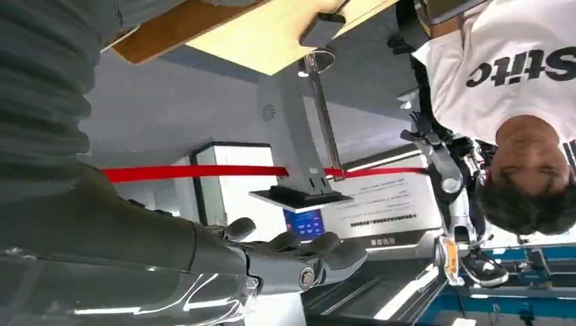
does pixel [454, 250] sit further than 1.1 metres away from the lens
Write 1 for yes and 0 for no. 1
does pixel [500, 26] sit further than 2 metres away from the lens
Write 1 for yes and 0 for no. 0
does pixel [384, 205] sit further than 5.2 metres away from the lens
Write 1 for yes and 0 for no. 1
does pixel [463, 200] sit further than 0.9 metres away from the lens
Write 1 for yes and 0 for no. 1
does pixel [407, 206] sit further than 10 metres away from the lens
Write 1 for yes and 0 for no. 0
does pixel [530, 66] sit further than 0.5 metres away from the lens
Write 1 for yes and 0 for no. 1
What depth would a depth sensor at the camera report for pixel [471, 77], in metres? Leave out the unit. 0.86
